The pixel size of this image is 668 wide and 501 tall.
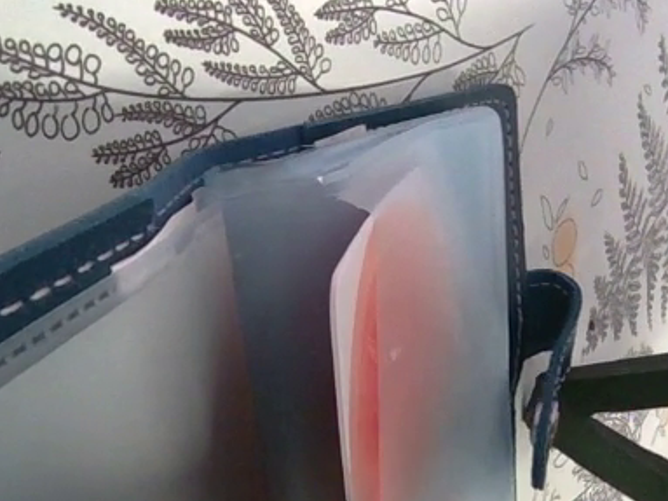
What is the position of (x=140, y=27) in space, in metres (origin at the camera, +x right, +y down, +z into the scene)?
(-0.022, -0.026, 0.089)

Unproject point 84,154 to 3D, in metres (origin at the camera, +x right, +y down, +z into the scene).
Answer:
(-0.028, -0.011, 0.085)

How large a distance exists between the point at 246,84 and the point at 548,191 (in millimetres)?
93

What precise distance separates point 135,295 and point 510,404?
89mm

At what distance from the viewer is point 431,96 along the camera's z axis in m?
0.133

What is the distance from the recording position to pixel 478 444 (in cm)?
14.0

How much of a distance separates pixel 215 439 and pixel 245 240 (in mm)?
27

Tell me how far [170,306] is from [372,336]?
0.031 m

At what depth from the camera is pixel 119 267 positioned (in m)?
0.086

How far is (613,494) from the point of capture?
236 millimetres

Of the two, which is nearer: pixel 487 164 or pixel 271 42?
pixel 271 42

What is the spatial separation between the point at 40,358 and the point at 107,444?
0.014m

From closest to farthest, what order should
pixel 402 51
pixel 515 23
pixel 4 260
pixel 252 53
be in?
pixel 4 260 < pixel 252 53 < pixel 402 51 < pixel 515 23

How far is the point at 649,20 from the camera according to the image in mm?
202

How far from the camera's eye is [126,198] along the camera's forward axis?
0.090 m

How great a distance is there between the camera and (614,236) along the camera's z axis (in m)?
0.205

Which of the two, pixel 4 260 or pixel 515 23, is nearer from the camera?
pixel 4 260

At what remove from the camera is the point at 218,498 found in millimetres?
100

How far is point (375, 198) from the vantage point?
10.5cm

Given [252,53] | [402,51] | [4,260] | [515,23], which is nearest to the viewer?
[4,260]

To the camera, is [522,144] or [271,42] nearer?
[271,42]

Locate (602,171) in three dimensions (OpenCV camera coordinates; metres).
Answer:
(0.068, -0.020, 0.193)
